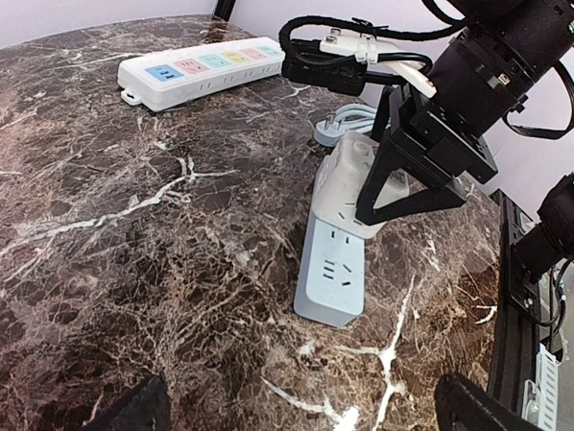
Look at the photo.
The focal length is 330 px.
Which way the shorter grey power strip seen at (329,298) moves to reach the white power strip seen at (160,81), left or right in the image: left.
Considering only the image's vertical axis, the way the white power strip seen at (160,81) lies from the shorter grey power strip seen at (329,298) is up.
